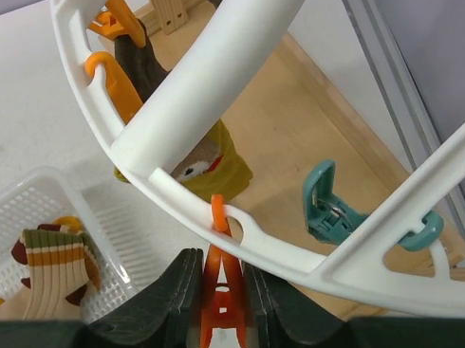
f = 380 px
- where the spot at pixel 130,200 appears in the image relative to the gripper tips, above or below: above
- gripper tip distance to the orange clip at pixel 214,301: 26 mm
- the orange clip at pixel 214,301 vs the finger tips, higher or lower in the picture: lower
